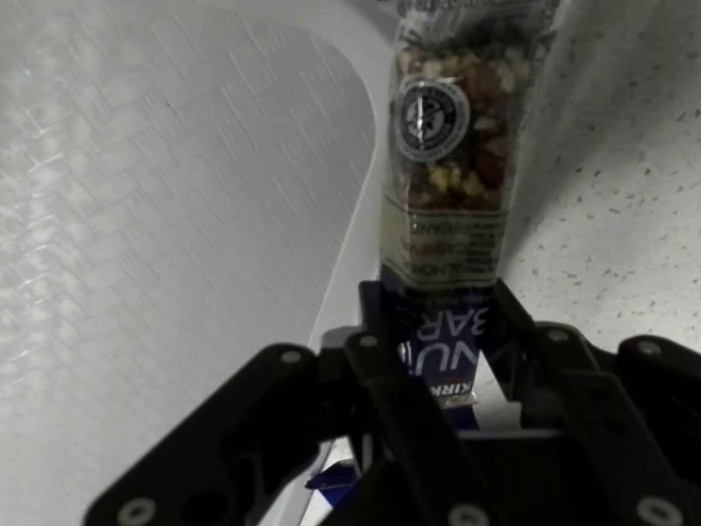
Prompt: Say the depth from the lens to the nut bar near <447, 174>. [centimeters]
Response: 13.0 cm

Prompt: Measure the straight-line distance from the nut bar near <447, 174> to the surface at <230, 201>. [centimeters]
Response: 8.5 cm

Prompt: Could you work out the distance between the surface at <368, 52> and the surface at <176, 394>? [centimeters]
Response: 15.7 cm

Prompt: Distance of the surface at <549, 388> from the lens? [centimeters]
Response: 10.8 cm

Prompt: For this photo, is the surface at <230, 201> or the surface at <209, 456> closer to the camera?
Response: The surface at <209, 456>

